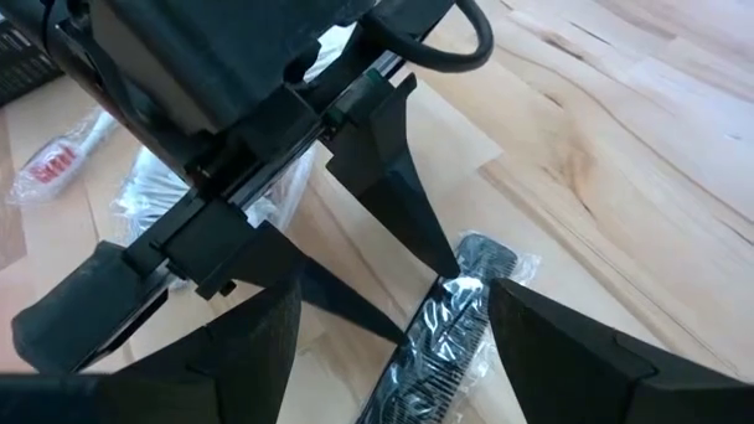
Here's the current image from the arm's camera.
lateral gap from the jaws to the black comb located at (408, 404) = Right: 1.0 cm
Up/down to aim the fingers at the black comb located at (408, 404) (camera frame) = Down
the black comb located at (408, 404) forward distance from tips along the approach axis = 3.3 cm
